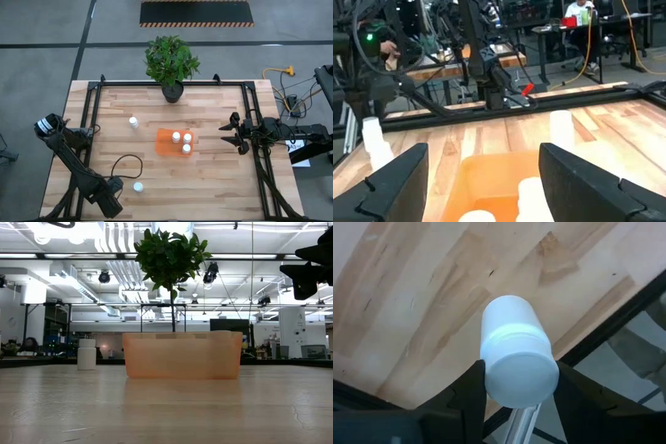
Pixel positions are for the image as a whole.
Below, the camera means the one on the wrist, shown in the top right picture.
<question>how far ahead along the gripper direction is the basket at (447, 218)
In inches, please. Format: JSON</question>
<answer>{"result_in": 5.8}</answer>
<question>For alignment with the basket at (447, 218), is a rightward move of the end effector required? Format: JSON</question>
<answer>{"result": false}</answer>
